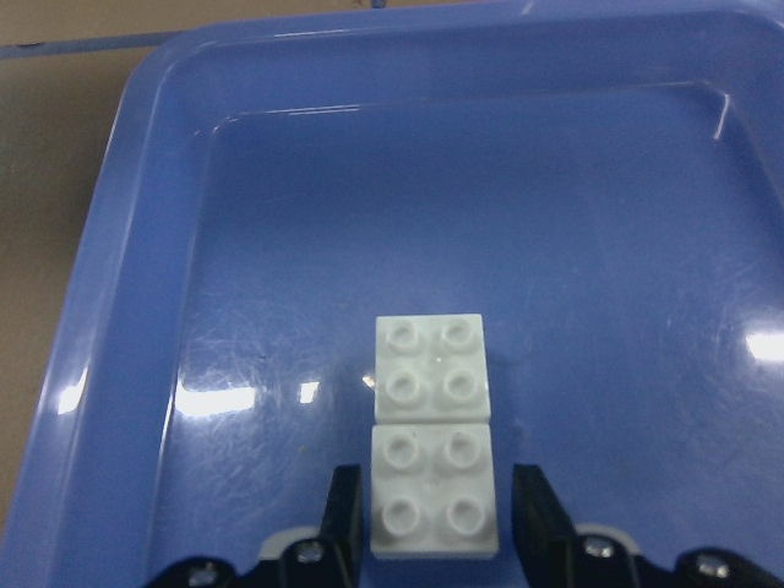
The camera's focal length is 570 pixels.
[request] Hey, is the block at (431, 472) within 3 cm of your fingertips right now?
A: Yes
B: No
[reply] A
